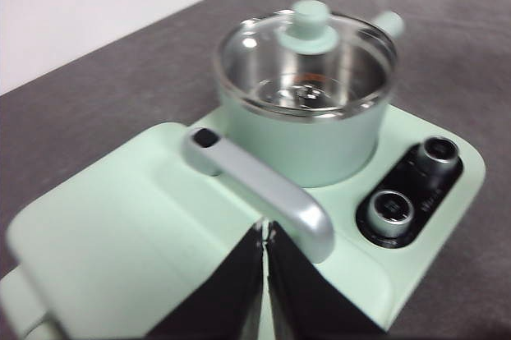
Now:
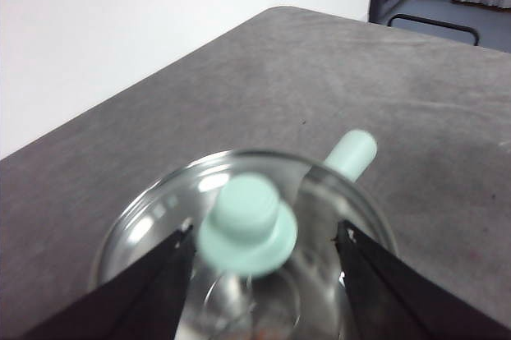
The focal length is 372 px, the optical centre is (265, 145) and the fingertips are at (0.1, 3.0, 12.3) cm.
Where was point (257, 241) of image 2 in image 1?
[313, 36]
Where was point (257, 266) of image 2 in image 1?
[310, 50]
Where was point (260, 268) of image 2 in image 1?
[312, 52]
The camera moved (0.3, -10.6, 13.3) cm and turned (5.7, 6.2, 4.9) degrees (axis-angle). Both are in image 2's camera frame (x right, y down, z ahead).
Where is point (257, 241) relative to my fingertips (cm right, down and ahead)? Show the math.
Match in image 1: (313, 36)
Lens distortion: small
Without the rotation = (313, 36) rotated by (-5.7, -6.2, -4.9) degrees = (264, 74)
Shift in y = 74 - 241 = -167 px
Pixels from centre = 74 - 145 = -71 px
Depth = (focal length * move down - pixels from centre * move ahead) / shift = (372 * (-10.6) - (-71) * 13.3) / (-167) = (-3943.2 - (-944.3)) / (-167) = -2998.9 / (-167) = 18.0 cm
Right of the camera = (x - centre x) * depth / focal length = (257 - 265) * 18.0 / 372 = -0.4 cm
Down from the camera = (y - centre y) * depth / focal length = (241 - 145) * 18.0 / 372 = 4.6 cm
Offset = (right, down, depth) - fingertips = (-0.4, 4.6, 18.0) - (0.1, 3.0, 12.3) = (-0.5, 1.6, 5.7) cm
Between the fingers? no
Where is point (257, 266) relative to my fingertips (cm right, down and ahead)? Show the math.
Match in image 1: (310, 50)
Lens distortion: small
Without the rotation = (310, 50) rotated by (-5.7, -6.2, -4.9) degrees = (263, 87)
Shift in y = 87 - 266 = -179 px
Pixels from centre = 87 - 145 = -58 px
Depth = (focal length * move down - pixels from centre * move ahead) / shift = (372 * (-10.6) - (-58) * 13.3) / (-179) = (-3943.2 - (-771.4)) / (-179) = -3171.8 / (-179) = 17.7 cm
Right of the camera = (x - centre x) * depth / focal length = (257 - 265) * 17.7 / 372 = -0.4 cm
Down from the camera = (y - centre y) * depth / focal length = (266 - 145) * 17.7 / 372 = 5.8 cm
Offset = (right, down, depth) - fingertips = (-0.4, 5.8, 17.7) - (0.1, 3.0, 12.3) = (-0.5, 2.8, 5.4) cm
Between the fingers? no
